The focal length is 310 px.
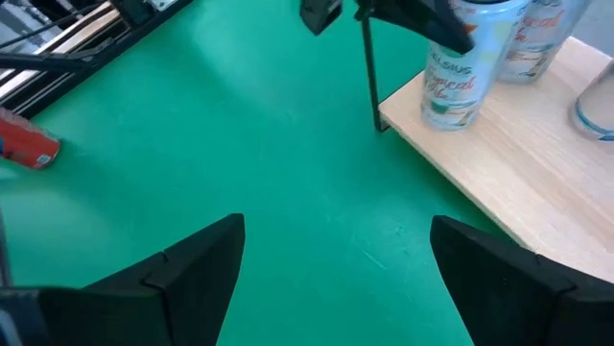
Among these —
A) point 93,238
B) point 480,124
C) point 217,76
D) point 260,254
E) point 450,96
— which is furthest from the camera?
point 217,76

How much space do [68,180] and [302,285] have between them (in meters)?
0.419

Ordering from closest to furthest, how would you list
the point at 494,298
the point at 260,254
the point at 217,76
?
the point at 494,298 → the point at 260,254 → the point at 217,76

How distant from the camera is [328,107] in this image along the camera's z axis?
432 millimetres

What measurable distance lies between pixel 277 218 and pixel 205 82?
274 mm

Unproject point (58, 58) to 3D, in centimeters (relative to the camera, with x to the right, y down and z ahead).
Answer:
(-44.1, -20.4, 54.3)

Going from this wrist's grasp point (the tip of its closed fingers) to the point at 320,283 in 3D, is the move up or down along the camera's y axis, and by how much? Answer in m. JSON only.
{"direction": "down", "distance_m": 0.099}

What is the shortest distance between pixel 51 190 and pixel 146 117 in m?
0.187

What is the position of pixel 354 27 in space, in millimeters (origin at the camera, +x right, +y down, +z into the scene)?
(70, -228, 482)

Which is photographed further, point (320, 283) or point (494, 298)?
point (320, 283)

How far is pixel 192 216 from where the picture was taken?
412mm

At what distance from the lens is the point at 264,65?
19.40 inches

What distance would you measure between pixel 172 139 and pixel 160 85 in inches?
4.89

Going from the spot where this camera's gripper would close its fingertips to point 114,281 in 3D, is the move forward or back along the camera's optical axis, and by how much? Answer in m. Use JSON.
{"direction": "back", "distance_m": 0.048}

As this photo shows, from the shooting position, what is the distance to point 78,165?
0.500 meters

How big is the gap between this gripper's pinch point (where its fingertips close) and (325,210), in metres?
0.265

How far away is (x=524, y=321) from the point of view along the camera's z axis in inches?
2.62

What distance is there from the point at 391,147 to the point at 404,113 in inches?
2.08

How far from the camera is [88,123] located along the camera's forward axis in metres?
0.535

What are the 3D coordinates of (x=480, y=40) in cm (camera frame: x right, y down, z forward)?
(11.2, -8.8, 20.4)

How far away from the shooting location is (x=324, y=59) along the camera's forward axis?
0.470m

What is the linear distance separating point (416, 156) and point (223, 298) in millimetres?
329

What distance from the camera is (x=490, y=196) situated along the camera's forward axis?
290 millimetres

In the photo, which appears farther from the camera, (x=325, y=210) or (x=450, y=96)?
(x=325, y=210)

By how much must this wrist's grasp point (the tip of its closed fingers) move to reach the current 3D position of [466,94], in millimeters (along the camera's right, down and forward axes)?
(119, -85, 148)

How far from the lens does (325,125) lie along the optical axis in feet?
1.384

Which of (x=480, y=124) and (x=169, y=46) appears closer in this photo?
(x=480, y=124)
